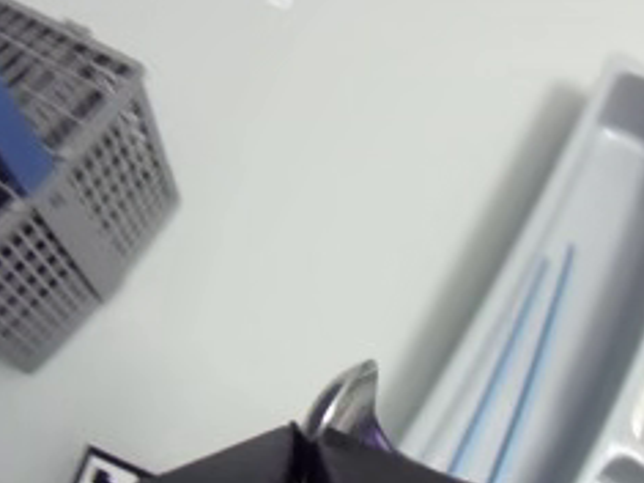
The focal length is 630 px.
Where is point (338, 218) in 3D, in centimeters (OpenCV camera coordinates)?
(1.0, -1.4, 37.8)

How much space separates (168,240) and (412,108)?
18.6 cm

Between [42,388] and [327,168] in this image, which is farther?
[327,168]

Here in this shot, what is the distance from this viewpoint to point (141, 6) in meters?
0.476

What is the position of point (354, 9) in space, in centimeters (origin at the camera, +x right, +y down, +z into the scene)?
(2.6, -18.4, 47.0)

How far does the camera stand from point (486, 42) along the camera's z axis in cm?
45.4

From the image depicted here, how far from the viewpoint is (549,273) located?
35.9cm

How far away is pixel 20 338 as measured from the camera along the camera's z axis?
0.292 metres

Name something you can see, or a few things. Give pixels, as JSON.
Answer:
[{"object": "shiny metal utensil", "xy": [343, 393]}]

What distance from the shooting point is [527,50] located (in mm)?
451

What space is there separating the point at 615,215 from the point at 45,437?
377mm

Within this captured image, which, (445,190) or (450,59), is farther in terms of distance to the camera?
(450,59)

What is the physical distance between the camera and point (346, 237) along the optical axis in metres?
0.372

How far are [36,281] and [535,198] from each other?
0.981 feet

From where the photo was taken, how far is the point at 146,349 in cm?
33.8

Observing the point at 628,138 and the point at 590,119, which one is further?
the point at 628,138

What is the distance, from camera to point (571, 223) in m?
0.376

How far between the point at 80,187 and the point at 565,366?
0.898 ft
